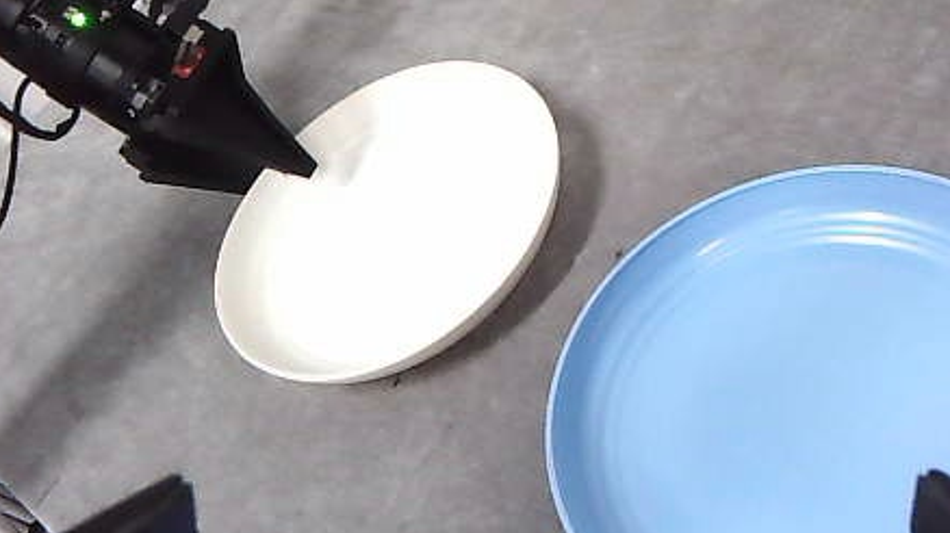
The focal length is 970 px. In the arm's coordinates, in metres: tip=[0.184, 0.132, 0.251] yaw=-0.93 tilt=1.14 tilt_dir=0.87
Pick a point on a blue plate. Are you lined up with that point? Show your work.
Blue plate: pixel (827, 336)
Where the gripper would land if lowered vertically: below the picture
Gap right in the picture ≈ 0.014 m
Gap up in the picture ≈ 0.167 m
Picture right, in the arm's axes = (cos(yaw), sin(yaw)) = (cos(-0.93), sin(-0.93)) = (0.598, -0.802)
Picture up, in the arm's axes = (-sin(yaw), cos(yaw)) = (0.802, 0.598)
Move = gap right × picture right + gap up × picture up = 0.014 × (0.598, -0.802) + 0.167 × (0.802, 0.598) = (0.142, 0.089) m
New position = tip + move = (0.184, 0.132) + (0.142, 0.089) = (0.326, 0.221) m
Distance to move = √(0.142² + 0.089²) = 0.168 m
Lined up (within 0.02 m)? 0.168 ≥ 0.02, so no
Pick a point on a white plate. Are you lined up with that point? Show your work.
White plate: pixel (358, 267)
Where the gripper would land if lowered vertically: below the picture
Gap right in the picture ≈ -0.210 m
Gap up in the picture ≈ 0.277 m
Picture right, in the arm's axes = (cos(yaw), sin(yaw)) = (cos(-0.93), sin(-0.93)) = (0.598, -0.802)
Picture up, in the arm's axes = (-sin(yaw), cos(yaw)) = (0.802, 0.598)
Move = gap right × picture right + gap up × picture up = -0.210 × (0.598, -0.802) + 0.277 × (0.802, 0.598) = (0.097, 0.334) m
New position = tip + move = (0.184, 0.132) + (0.097, 0.334) = (0.281, 0.466) m
Distance to move = √(0.097² + 0.334²) = 0.348 m
Lined up (within 0.02 m)? 0.348 ≥ 0.02, so no
